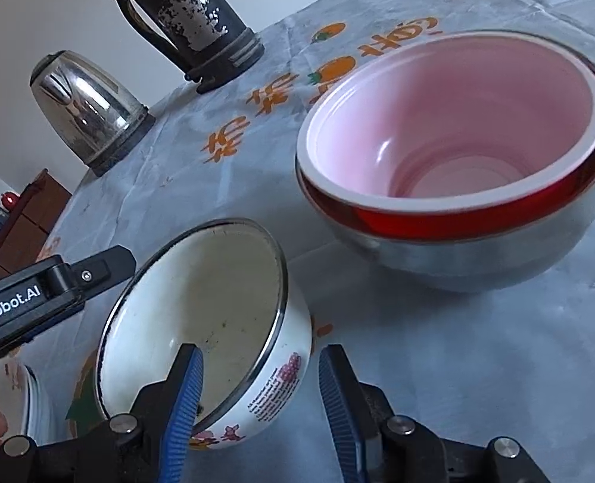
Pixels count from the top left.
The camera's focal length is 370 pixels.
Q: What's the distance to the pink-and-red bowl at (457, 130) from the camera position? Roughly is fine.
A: 0.16 meters.
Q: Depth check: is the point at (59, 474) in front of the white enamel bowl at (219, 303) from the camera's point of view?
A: Yes.
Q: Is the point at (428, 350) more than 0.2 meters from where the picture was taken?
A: No.
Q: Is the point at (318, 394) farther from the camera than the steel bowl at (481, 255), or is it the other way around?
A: The point at (318, 394).
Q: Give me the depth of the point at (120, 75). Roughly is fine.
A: 1.70 meters.
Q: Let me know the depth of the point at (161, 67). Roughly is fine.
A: 1.70 meters.
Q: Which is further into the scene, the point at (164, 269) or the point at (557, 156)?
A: The point at (164, 269).
